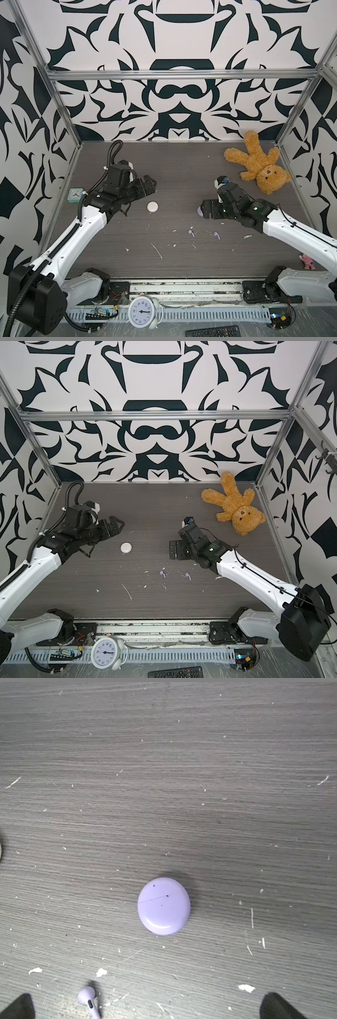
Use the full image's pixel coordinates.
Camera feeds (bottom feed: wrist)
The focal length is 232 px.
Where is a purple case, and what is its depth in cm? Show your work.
Location: (163, 905)
Opposite edges: (137, 908), (190, 903)
Size in the image = √((190 - 137)² + (908 - 903)²) = 53 px
Actual size ≈ 4.8 cm
Depth = focal length × actual size / size in the image = 232 × 4.8 / 53 = 21.0 cm
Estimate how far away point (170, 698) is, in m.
0.262
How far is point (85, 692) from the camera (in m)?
0.289
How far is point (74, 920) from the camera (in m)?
0.247
